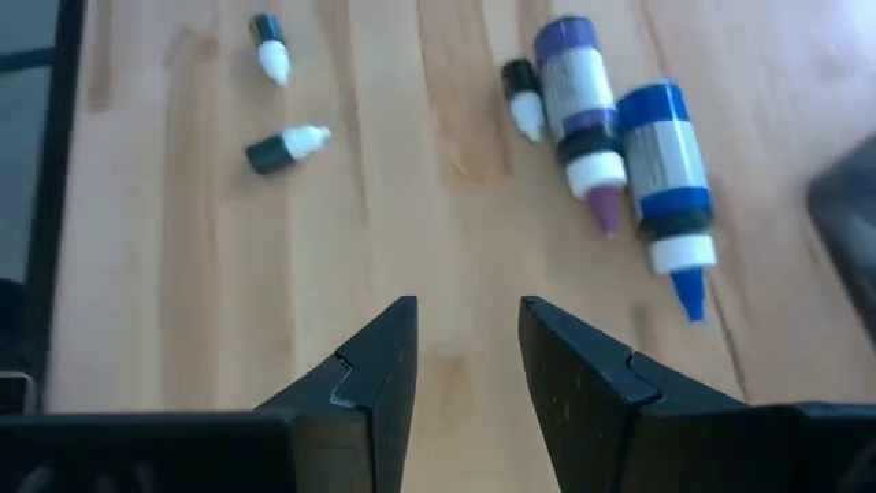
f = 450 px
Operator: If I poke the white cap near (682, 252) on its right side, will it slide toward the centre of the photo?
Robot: yes
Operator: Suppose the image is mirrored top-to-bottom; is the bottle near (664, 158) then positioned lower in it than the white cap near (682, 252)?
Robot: yes
